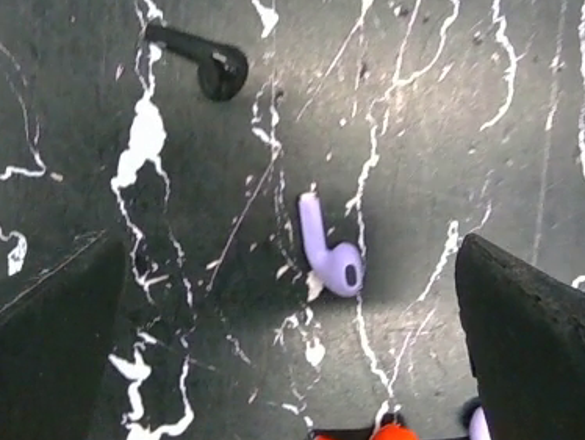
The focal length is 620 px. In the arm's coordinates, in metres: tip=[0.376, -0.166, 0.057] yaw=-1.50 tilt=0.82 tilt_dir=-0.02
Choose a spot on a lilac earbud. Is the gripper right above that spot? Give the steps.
Lilac earbud: at (340, 268)
Going straight down, the gripper lands at: (278, 218)
Error right in the picture ~ 0.017 m
Error up in the picture ~ -0.012 m
Picture right, in the arm's axes = (cos(yaw), sin(yaw)) = (cos(-1.50), sin(-1.50)) = (0.071, -0.997)
Picture up, in the arm's axes = (-sin(yaw), cos(yaw)) = (0.997, 0.071)
Move = error right * picture right + error up * picture up = 0.017 * (0.071, -0.997) + (-0.012) * (0.997, 0.071) = (-0.011, -0.018) m
Goal = tip + move = (0.376, -0.166) + (-0.011, -0.018) = (0.365, -0.184) m
Distance to move = sqrt((-0.011)**2 + (-0.018)**2) = 0.021 m
Lined up (within 0.02 m)? 0.021 >= 0.02, so no
